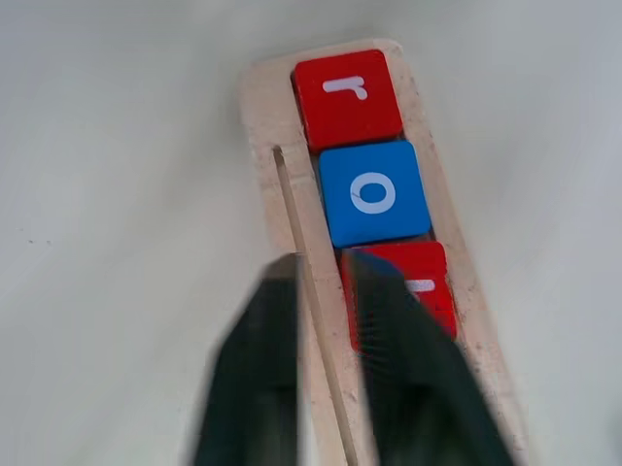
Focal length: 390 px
the red block located at (x=346, y=96) aperture needed: 31 mm
